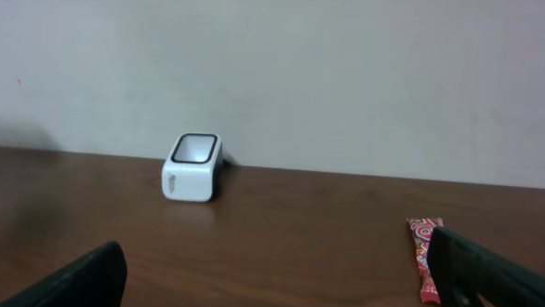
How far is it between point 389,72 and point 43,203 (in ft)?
2.111

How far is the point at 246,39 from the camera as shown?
1.829 ft

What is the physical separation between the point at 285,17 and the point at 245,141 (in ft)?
0.828

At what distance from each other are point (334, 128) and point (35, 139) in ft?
2.318

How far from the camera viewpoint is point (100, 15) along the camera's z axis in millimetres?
581

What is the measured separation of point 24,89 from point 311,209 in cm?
69.3

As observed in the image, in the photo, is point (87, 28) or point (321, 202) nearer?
point (321, 202)

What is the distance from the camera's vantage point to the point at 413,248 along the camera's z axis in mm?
415

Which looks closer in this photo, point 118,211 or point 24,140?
point 118,211

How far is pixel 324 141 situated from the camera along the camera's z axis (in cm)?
60.8

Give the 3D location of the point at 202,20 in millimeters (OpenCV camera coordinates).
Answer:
(-131, -247, 557)

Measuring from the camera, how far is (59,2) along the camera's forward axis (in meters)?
0.584

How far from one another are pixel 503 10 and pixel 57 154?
36.66 inches

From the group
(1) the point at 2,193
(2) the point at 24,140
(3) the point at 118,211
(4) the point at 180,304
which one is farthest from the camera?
(2) the point at 24,140

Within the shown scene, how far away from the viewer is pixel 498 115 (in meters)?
0.545

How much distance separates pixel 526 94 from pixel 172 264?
63.6 cm

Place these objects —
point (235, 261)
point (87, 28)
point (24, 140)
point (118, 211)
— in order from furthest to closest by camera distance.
point (24, 140)
point (87, 28)
point (118, 211)
point (235, 261)

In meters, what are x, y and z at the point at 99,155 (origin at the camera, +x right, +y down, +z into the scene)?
(-0.403, 0.005, 0.691)

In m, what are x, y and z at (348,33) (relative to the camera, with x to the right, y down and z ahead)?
(0.133, -0.211, 0.528)

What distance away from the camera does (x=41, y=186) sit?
1.827 ft

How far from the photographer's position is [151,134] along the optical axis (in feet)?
2.173

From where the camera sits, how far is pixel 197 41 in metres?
0.572

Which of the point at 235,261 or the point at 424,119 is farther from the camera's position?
the point at 424,119
